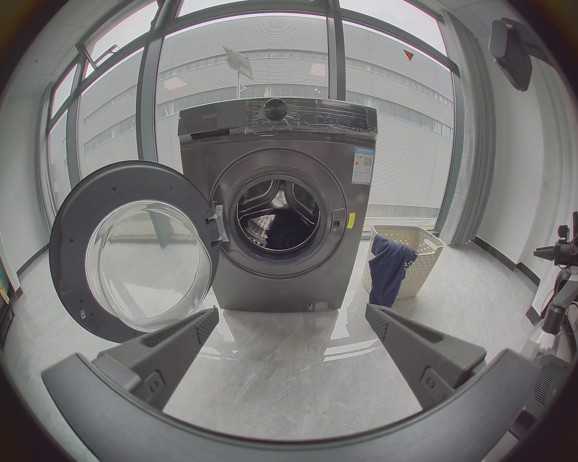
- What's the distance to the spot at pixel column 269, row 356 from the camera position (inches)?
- 19.7 inches.
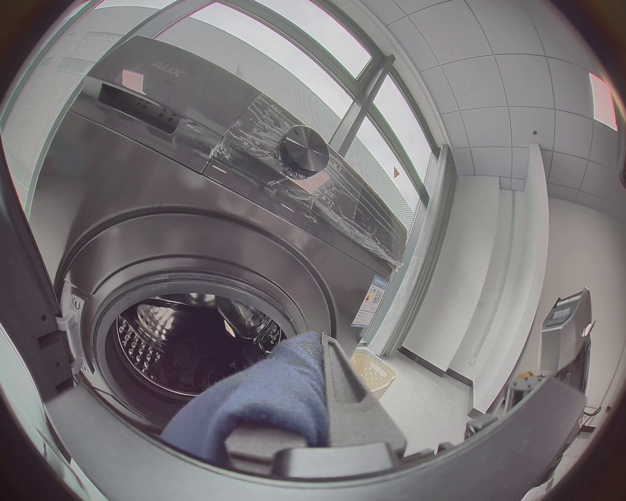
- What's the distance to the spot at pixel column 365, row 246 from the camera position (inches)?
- 10.5 inches.
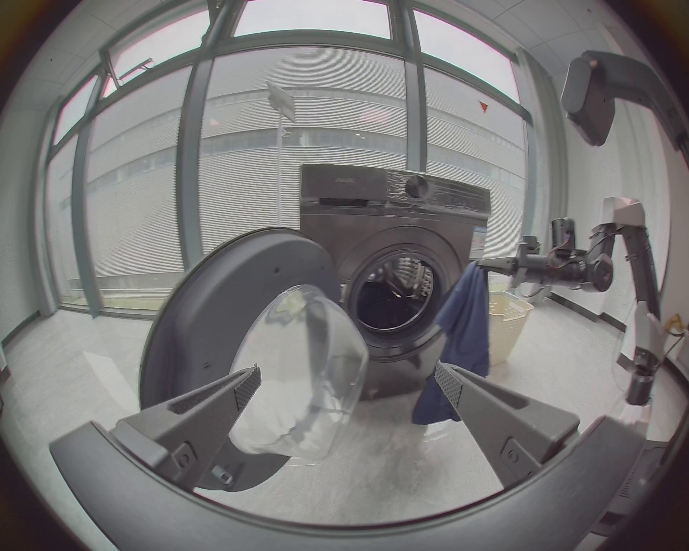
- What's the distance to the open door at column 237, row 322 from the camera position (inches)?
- 6.6 inches.
